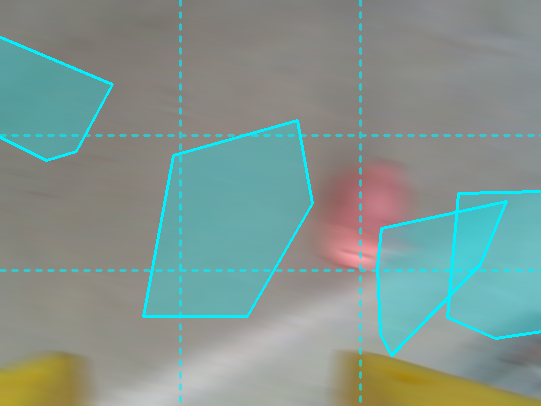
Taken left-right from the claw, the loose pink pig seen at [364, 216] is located 2.6 inches right.
